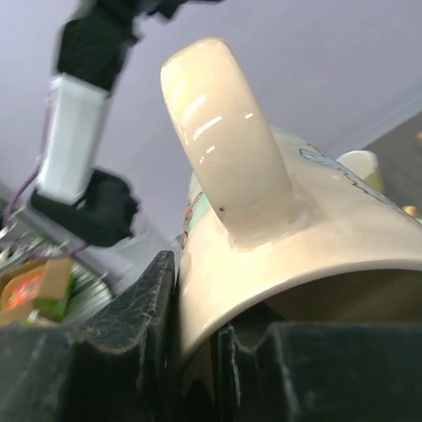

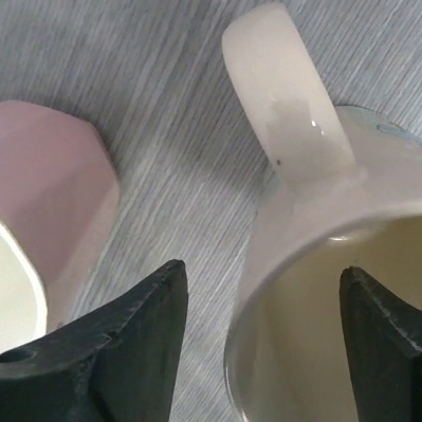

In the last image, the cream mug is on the right.
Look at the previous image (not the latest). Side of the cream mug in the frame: right.
